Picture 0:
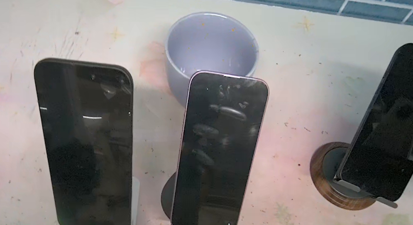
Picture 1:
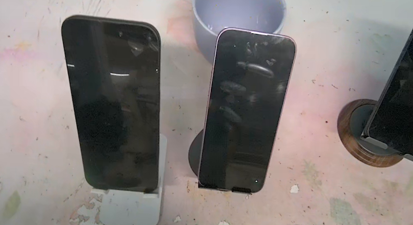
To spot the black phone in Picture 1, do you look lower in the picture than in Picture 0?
no

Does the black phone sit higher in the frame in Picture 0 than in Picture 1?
no

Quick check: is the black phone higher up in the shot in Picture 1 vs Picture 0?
yes

